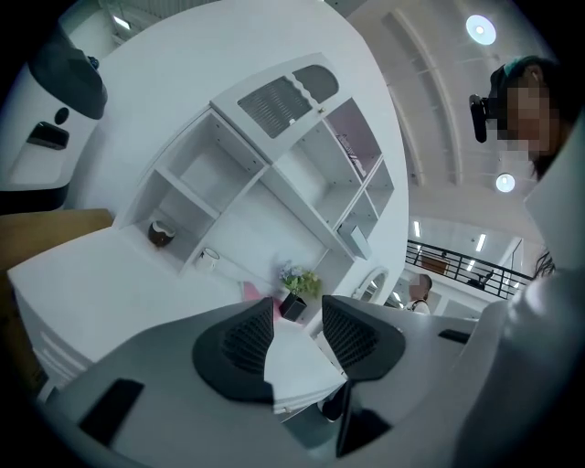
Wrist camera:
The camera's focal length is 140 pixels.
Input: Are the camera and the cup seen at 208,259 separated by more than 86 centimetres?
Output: No
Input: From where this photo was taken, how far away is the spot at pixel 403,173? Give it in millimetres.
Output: 1427 millimetres
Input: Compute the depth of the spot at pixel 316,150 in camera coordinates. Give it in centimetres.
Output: 68.2 centimetres
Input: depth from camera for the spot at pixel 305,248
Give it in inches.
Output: 35.6 inches
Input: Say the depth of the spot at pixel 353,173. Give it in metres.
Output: 0.658 metres
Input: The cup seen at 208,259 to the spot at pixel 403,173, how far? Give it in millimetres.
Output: 2176 millimetres
